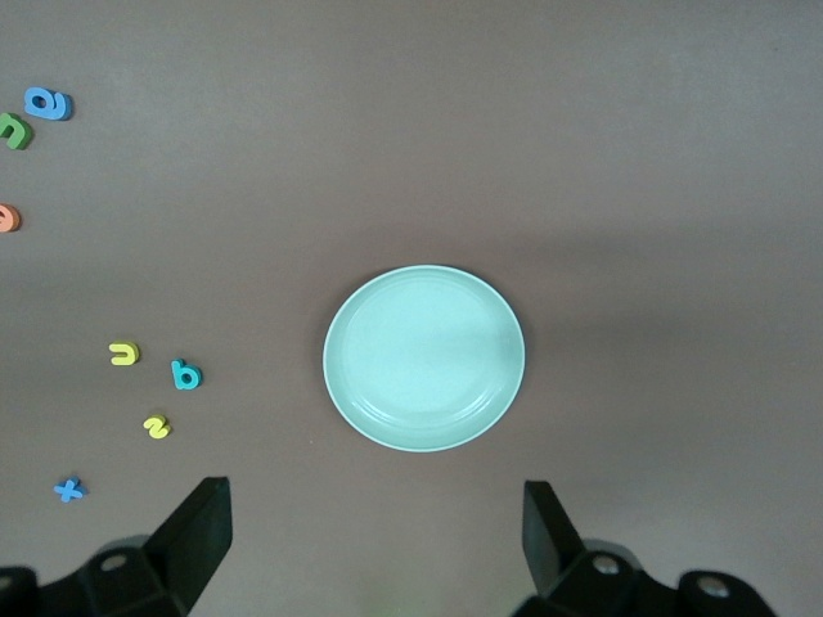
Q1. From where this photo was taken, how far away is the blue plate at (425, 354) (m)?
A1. Approximately 0.510m.

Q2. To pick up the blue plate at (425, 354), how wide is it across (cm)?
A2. Roughly 19.8cm.

